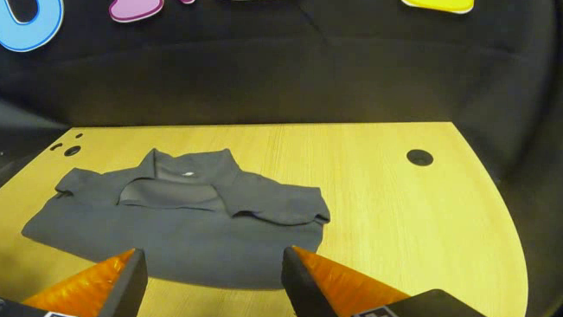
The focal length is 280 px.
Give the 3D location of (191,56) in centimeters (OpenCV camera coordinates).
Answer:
(-16.3, -21.9, 47.2)

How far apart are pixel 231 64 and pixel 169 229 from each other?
0.351 meters

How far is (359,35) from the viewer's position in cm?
42.7

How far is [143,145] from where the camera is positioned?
1.954 ft

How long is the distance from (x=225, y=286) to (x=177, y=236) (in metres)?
0.121

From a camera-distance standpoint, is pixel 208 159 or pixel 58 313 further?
pixel 208 159

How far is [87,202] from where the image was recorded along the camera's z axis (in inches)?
16.96

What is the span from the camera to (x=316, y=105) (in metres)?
0.567

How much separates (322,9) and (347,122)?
0.942ft

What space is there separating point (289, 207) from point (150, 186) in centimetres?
25.8

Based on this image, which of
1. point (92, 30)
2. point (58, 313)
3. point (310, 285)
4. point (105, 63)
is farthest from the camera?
point (105, 63)

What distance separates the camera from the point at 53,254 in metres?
0.313

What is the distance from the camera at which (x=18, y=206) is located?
39.9cm

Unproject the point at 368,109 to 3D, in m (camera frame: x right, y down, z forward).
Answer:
(0.191, -0.111, 0.567)

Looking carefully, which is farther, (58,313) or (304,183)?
(304,183)

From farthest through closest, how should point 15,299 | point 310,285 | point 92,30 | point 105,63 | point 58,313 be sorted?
point 105,63
point 92,30
point 15,299
point 310,285
point 58,313

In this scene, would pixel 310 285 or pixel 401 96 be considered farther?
pixel 401 96

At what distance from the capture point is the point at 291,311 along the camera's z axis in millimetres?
269

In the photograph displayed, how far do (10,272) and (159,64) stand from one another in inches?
21.31

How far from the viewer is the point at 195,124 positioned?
25.59 inches

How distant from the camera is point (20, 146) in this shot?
0.611 metres

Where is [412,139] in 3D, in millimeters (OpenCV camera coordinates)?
(277, -36, 533)

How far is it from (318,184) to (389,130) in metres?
0.234
